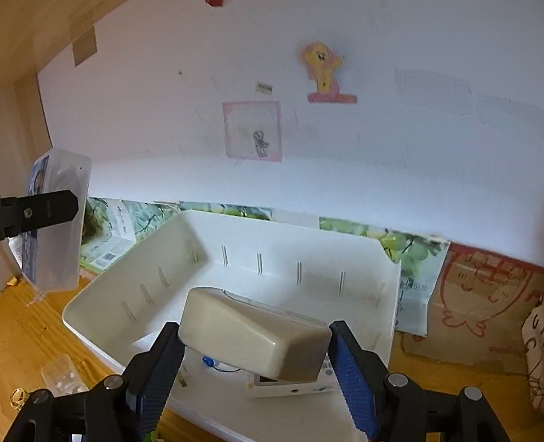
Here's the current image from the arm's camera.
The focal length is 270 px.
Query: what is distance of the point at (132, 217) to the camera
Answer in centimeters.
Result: It's 47.6cm away.
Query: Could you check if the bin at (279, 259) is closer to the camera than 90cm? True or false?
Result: True.
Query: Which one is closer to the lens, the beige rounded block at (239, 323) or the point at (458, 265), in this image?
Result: the beige rounded block at (239, 323)
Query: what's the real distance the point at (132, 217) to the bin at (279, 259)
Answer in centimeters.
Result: Straight line: 30.4cm.
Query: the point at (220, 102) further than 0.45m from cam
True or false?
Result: False.
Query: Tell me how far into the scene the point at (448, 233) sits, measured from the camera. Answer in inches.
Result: The point at (448, 233) sits about 10.1in away.
